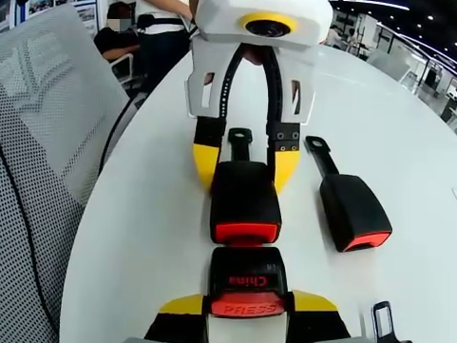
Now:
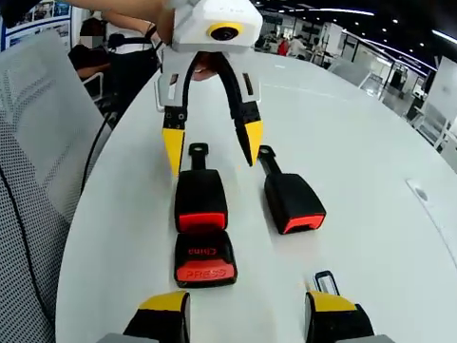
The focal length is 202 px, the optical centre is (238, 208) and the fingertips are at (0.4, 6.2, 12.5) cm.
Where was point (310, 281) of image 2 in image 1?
[366, 312]
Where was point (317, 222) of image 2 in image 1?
[380, 240]
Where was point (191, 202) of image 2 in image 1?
[232, 205]
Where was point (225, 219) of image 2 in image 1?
[277, 232]
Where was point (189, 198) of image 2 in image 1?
[229, 199]
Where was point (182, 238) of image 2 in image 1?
[220, 252]
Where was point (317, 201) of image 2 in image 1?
[383, 215]
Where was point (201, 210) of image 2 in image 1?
[246, 217]
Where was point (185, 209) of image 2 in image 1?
[224, 214]
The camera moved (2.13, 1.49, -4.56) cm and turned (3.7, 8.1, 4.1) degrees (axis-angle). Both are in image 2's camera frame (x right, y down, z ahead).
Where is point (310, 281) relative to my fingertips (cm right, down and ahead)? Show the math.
Same point in image 1: (366, 312)
Lens distortion: too large to triangulate
Depth by eye ≈ 17.9 cm
Right of the camera ≈ 7.0 cm
Down from the camera ≈ 7.1 cm
Offset = (right, down, depth) − fingertips = (7.0, 7.1, 17.9) − (0.4, 6.2, 12.5) = (6.6, 0.9, 5.4) cm
Is that point where the fingertips would close? no
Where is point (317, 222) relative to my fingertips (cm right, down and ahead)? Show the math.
Same point in image 1: (380, 240)
Lens distortion: too large to triangulate
Depth by eye ≈ 20.7 cm
Right of the camera ≈ 8.6 cm
Down from the camera ≈ 1.5 cm
Offset = (right, down, depth) − fingertips = (8.6, 1.5, 20.7) − (0.4, 6.2, 12.5) = (8.2, -4.7, 8.2) cm
Is that point where the fingertips would close? no
